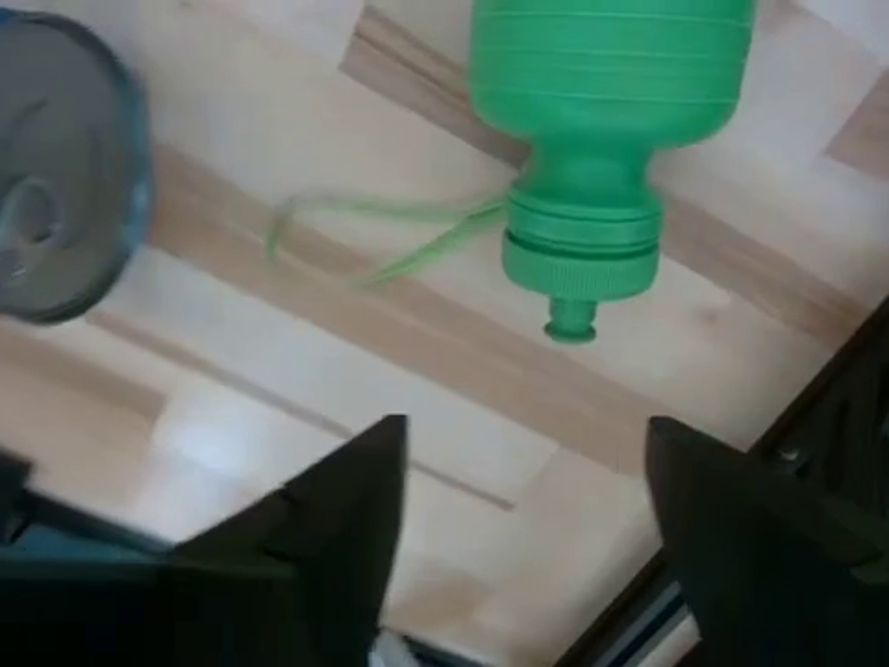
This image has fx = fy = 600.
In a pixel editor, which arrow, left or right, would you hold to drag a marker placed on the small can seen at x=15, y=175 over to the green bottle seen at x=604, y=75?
right

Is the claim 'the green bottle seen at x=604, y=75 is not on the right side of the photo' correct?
no

